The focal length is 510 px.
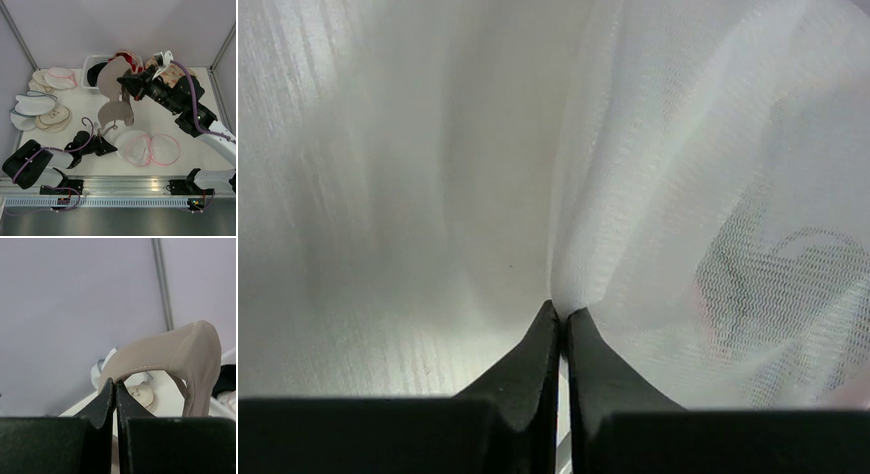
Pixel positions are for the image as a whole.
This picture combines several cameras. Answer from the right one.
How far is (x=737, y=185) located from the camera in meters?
0.161

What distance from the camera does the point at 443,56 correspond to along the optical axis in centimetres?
14.6

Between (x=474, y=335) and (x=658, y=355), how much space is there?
6.4 cm

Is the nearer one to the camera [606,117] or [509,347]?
[606,117]

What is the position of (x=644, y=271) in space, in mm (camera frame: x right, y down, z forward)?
(28, 11, 158)

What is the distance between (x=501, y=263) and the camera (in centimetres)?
18.7

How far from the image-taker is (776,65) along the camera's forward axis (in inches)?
6.33

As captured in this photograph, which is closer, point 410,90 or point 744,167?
point 410,90

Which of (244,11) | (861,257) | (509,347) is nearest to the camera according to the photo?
(244,11)

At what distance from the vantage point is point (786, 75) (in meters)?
0.162

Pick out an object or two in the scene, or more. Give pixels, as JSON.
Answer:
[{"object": "mesh", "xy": [754, 193]}]

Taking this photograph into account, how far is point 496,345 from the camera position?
7.58 inches

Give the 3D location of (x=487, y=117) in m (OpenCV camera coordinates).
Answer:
(-0.021, -0.039, 0.167)

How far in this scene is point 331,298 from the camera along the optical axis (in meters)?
0.126

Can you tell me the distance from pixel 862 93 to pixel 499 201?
0.125 meters

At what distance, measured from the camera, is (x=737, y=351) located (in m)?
0.161
